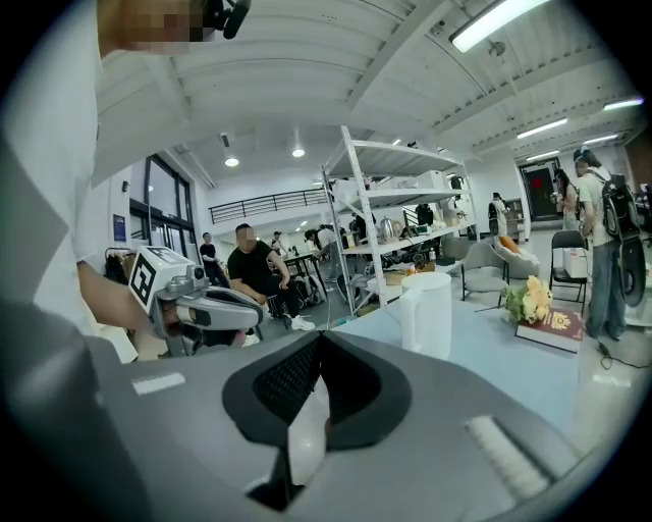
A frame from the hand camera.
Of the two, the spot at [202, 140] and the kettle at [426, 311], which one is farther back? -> The spot at [202, 140] is further.
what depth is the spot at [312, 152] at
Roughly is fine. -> Roughly 591 centimetres from the viewpoint.
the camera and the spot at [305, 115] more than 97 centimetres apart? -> yep
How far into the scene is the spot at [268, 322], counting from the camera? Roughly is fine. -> Maybe 191 centimetres.
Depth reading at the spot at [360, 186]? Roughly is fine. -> The camera is 102 centimetres from the spot at [360, 186].
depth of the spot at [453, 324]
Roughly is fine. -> About 45 centimetres.
